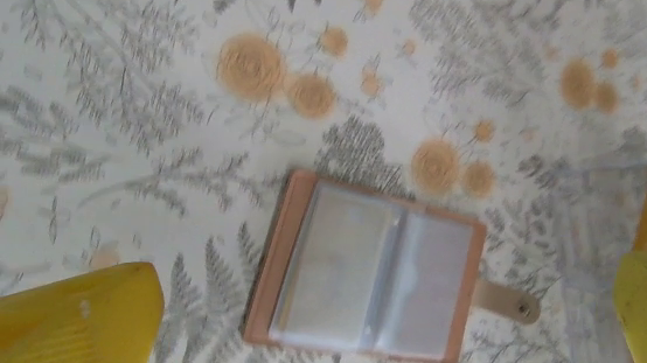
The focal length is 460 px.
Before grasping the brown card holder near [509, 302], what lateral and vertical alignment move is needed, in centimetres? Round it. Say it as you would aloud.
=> right: nine centimetres, then down: nineteen centimetres
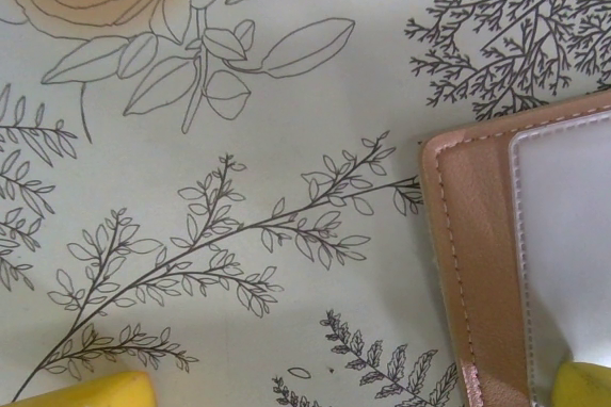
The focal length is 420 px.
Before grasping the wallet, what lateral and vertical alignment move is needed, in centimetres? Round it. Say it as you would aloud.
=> right: four centimetres, then up: four centimetres
